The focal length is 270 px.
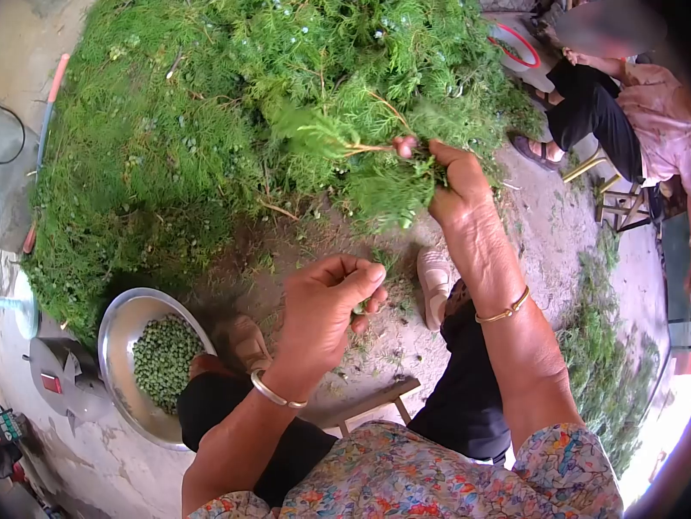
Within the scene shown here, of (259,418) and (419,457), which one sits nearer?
(259,418)

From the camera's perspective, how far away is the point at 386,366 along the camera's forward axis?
687 mm

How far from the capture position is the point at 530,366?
208mm

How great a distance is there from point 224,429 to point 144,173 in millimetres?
618

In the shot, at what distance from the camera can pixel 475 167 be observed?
222mm

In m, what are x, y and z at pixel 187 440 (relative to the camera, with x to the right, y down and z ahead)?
(-0.187, 0.230, 0.229)

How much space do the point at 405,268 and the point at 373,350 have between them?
0.791 ft

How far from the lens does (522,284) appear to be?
22.2 cm

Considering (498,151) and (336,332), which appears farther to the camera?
(498,151)

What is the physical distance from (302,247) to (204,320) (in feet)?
1.21

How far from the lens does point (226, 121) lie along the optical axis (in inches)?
21.22

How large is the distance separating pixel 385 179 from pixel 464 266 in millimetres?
110

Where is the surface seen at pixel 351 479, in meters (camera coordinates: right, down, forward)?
(0.015, 0.256, 0.231)

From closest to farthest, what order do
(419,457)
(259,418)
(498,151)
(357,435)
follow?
(259,418), (419,457), (357,435), (498,151)

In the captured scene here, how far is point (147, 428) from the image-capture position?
0.49m

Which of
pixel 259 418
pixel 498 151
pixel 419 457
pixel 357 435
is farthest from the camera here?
pixel 498 151

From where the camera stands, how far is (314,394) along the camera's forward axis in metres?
0.67

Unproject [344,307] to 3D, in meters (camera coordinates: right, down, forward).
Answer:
(0.000, 0.040, 0.219)

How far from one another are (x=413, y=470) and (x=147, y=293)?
671mm

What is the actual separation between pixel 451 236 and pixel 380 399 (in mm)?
590

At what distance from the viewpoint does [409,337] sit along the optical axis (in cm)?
70.0

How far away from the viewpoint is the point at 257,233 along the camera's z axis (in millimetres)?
734
